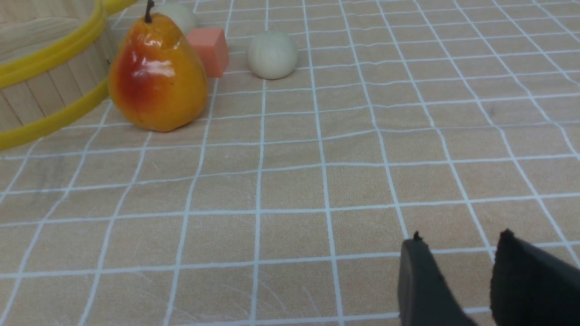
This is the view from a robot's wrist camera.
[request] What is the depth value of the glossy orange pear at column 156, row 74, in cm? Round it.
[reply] 32 cm
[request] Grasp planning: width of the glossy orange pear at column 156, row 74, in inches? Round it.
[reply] 3 in
